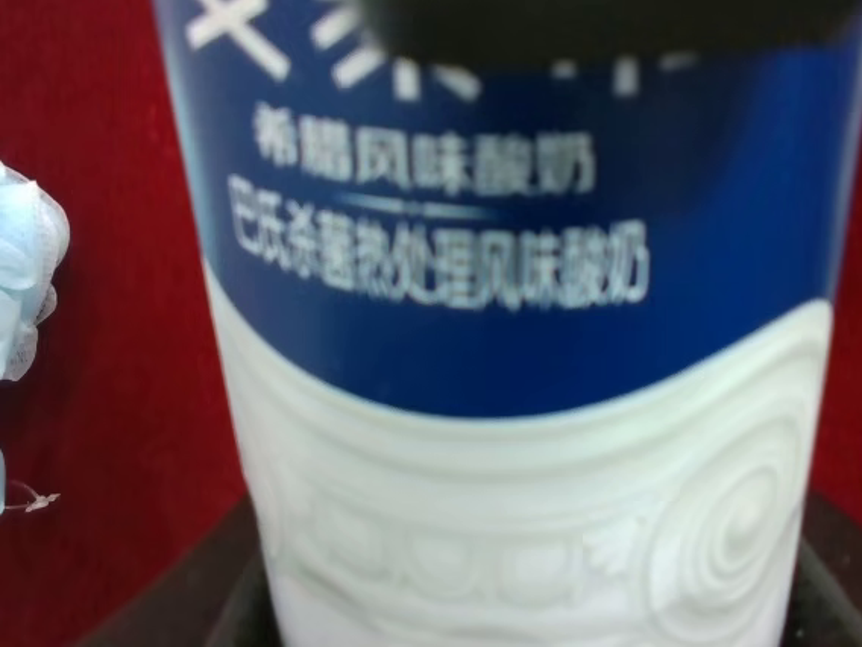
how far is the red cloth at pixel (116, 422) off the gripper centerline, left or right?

Left: 15.4 centimetres

